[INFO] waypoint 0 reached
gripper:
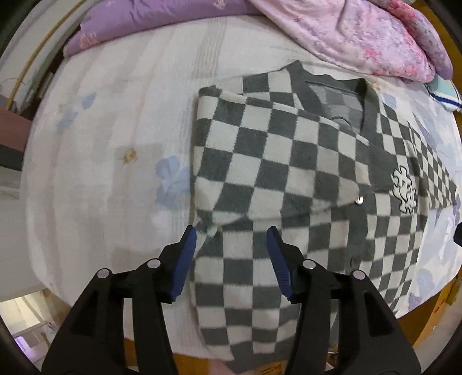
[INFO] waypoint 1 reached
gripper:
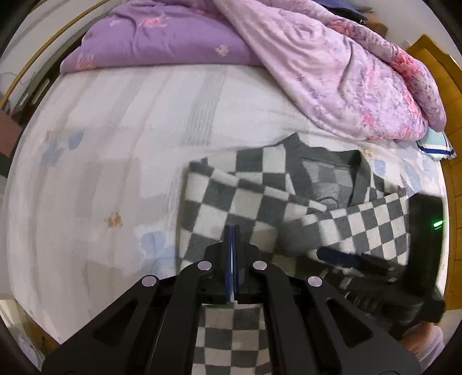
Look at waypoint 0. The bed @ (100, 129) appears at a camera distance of 31.6 cm.
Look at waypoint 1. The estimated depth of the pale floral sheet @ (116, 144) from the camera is 31.8 cm.
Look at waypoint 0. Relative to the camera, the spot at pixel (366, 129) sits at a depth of 28.3 cm.
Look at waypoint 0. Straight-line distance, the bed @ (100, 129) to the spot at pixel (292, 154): 41.5 cm.
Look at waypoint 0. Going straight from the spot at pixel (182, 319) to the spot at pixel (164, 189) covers 26.5 cm.
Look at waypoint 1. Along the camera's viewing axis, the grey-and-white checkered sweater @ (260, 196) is 29.8 cm out.
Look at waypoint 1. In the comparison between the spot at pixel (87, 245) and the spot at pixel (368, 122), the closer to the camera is the spot at pixel (87, 245).
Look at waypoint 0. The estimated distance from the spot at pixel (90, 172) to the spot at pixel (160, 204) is 20.8 cm.
